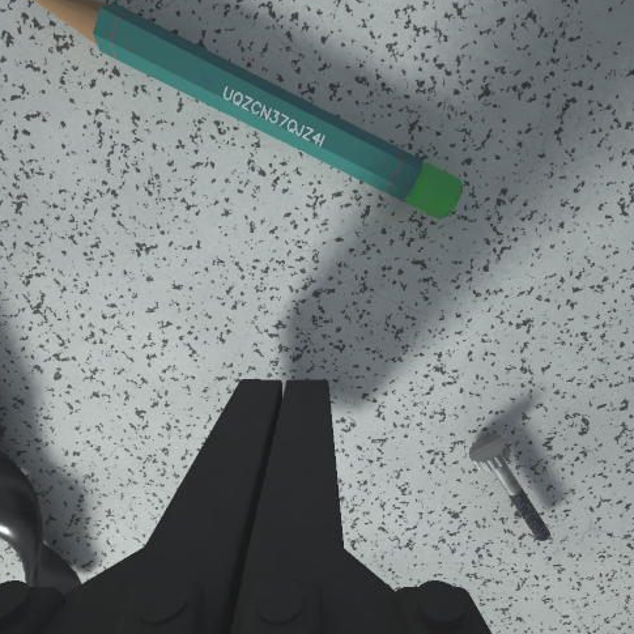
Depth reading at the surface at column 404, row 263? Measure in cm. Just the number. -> 10.4
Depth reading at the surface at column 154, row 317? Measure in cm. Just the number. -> 11.0
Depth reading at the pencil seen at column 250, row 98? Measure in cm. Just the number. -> 8.7
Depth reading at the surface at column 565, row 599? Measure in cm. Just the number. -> 13.0
